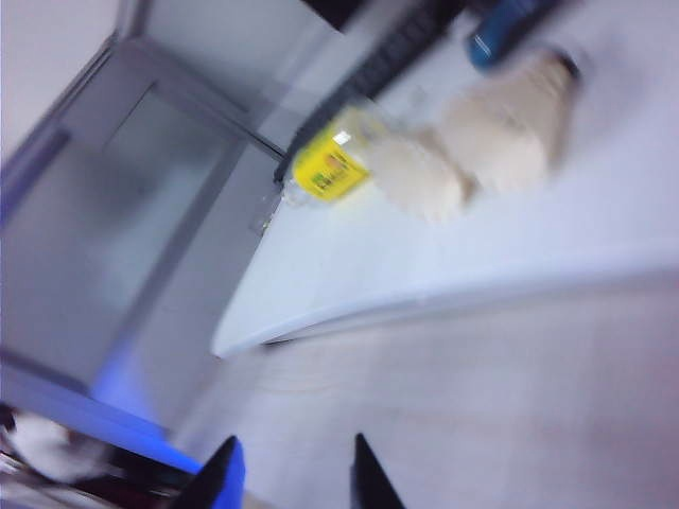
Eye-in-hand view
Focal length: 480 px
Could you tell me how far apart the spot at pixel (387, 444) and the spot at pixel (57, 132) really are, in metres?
about 0.783 m

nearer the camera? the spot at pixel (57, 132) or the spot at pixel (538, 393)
the spot at pixel (538, 393)

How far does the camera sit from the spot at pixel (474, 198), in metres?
about 0.288 m

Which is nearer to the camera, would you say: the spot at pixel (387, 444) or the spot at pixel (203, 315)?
the spot at pixel (387, 444)

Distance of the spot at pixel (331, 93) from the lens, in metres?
about 0.781 m

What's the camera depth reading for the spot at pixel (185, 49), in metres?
about 0.889 m

